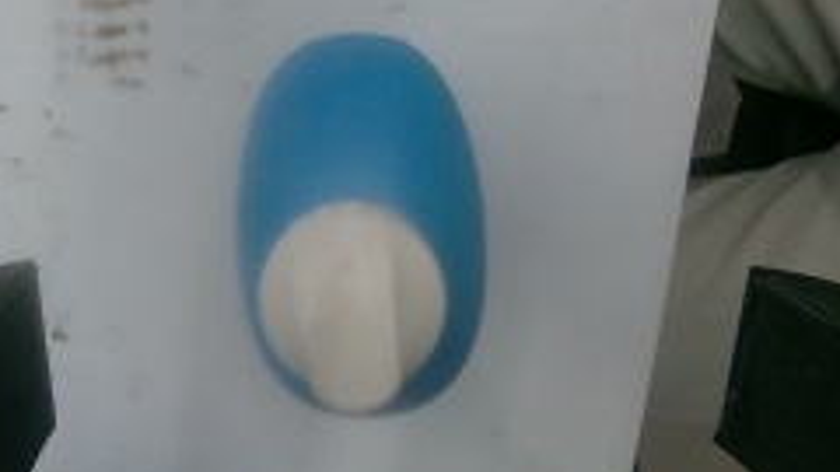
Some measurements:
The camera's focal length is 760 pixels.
For the white cap at (351, 295), the width is 3.2cm.
Seen from the camera, the white cap at (351, 295) lies at a depth of 12.5cm.
